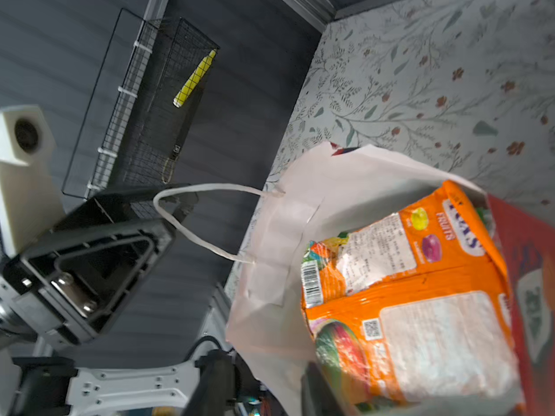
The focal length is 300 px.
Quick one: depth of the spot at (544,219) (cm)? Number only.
32.4
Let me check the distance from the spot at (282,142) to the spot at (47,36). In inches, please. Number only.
20.3
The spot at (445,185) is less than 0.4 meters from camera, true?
yes
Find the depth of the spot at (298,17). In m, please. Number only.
0.759
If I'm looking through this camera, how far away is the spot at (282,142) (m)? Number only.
0.775
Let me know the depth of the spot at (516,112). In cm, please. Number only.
36.8
